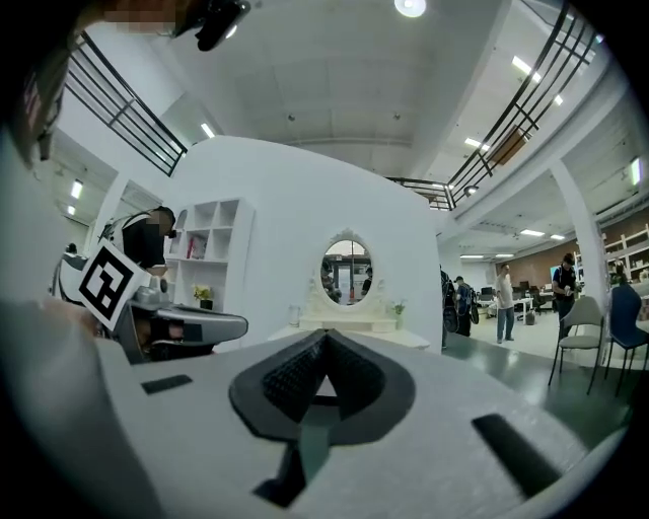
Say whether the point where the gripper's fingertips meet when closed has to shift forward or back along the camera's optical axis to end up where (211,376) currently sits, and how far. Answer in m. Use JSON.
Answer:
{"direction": "back", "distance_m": 0.060}

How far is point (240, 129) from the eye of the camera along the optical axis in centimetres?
376.1

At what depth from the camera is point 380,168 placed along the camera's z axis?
552.0cm

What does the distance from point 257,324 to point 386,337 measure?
3.645 feet

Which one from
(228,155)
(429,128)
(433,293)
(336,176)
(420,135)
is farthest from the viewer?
(420,135)

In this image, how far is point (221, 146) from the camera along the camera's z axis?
6.251 ft

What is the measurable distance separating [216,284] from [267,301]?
0.540m

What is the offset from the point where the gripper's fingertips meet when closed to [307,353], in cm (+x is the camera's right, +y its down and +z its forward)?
(-0.5, 0.8, -2.2)

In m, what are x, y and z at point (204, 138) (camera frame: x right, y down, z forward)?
(-3.746, -3.517, 3.181)

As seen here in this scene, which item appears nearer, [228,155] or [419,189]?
[228,155]

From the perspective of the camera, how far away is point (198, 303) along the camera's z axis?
4.131 feet

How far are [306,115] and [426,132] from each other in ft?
12.176

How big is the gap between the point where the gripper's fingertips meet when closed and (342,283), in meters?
1.236

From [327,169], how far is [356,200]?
529mm

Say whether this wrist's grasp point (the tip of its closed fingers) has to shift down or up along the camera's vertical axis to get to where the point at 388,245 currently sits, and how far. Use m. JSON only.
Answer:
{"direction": "up", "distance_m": 0.129}

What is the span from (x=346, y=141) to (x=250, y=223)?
504.4cm

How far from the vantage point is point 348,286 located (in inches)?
51.46

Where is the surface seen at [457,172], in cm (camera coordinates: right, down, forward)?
(321.8, -201.5, 282.2)

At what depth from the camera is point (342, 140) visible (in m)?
4.627

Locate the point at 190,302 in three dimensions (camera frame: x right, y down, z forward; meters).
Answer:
(-1.457, 0.514, 1.250)

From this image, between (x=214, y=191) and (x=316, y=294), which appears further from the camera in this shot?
(x=214, y=191)

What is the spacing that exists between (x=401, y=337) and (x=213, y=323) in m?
1.119

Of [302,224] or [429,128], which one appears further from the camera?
[429,128]

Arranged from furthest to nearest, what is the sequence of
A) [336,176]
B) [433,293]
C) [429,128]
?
[429,128]
[336,176]
[433,293]

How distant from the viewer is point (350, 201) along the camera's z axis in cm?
148.3

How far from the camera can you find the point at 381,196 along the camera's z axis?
1.486m

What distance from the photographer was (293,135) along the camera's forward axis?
4444mm
